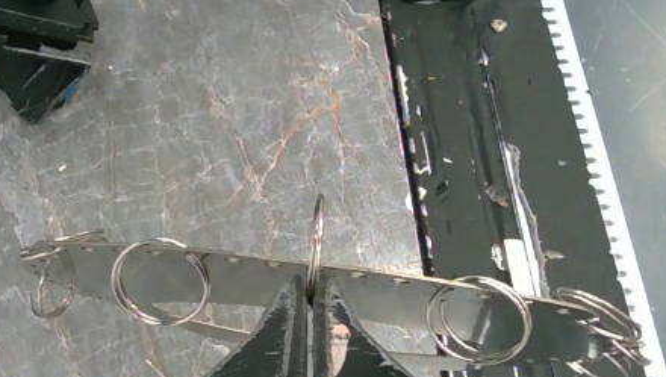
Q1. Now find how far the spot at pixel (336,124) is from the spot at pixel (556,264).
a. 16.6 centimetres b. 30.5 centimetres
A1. a

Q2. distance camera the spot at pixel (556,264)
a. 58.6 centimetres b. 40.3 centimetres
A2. b

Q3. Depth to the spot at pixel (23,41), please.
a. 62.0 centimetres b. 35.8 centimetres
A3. b

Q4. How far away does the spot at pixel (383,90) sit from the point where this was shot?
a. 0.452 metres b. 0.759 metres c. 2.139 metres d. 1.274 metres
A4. a

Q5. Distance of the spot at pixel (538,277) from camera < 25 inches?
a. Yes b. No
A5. a

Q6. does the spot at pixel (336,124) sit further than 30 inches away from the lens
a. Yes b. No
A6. b

